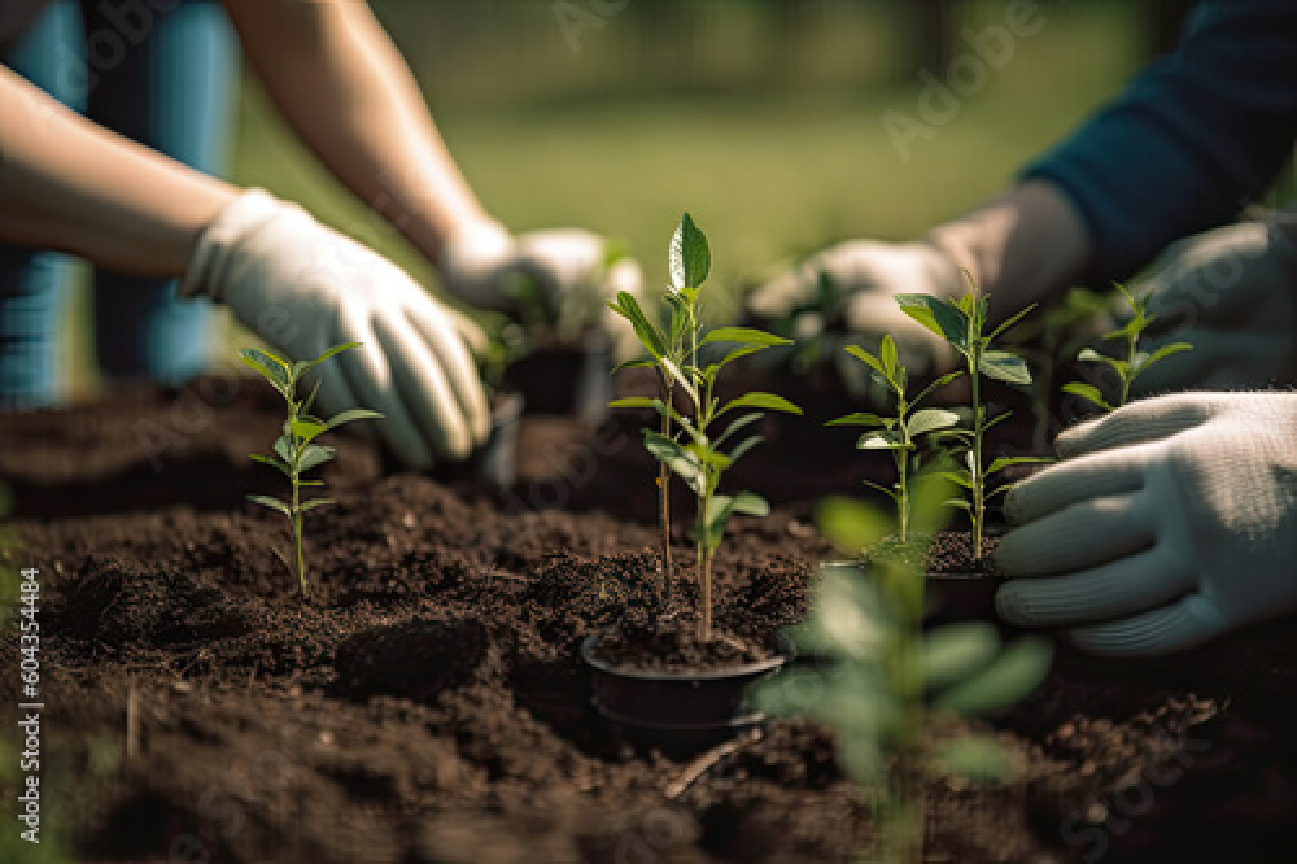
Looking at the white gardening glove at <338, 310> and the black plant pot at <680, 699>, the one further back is the white gardening glove.
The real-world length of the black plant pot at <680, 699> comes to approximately 8.4 centimeters.
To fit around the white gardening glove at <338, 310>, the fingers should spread 9.3 centimeters.
